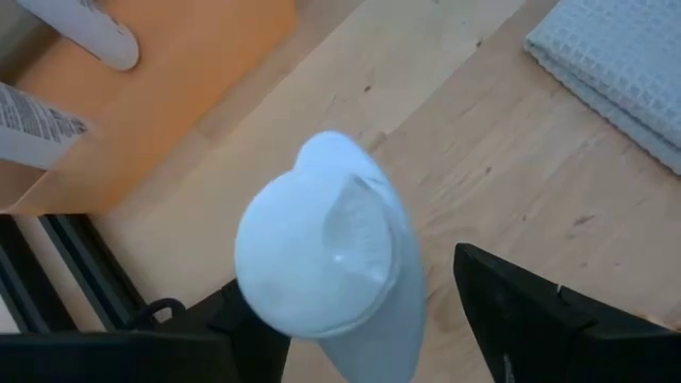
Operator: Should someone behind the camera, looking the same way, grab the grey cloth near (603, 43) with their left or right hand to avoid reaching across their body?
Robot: right
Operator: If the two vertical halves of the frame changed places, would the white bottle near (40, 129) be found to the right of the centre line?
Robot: yes
